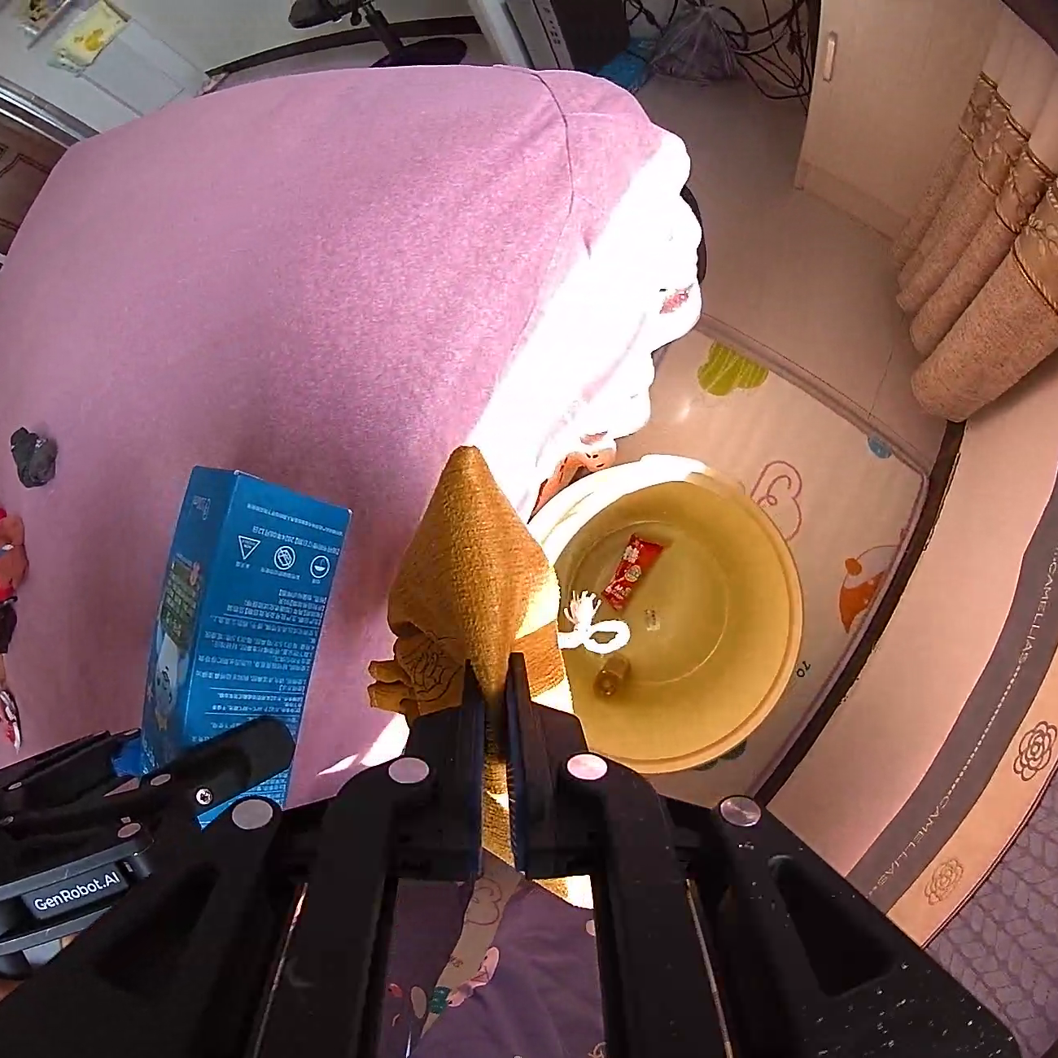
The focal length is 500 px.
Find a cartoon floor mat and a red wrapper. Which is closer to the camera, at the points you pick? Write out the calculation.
Cartoon floor mat: pixel (816, 440), depth ≈ 60.6 cm
Red wrapper: pixel (633, 570), depth ≈ 68.1 cm
Depths: 60.6 < 68.1
Answer: cartoon floor mat
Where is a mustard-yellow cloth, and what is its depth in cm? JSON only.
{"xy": [474, 570], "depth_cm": 12.8}
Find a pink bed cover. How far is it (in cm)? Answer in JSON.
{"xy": [295, 310], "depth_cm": 24.4}
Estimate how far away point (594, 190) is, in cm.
23.7
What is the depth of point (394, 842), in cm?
6.5
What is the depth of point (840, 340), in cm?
58.9
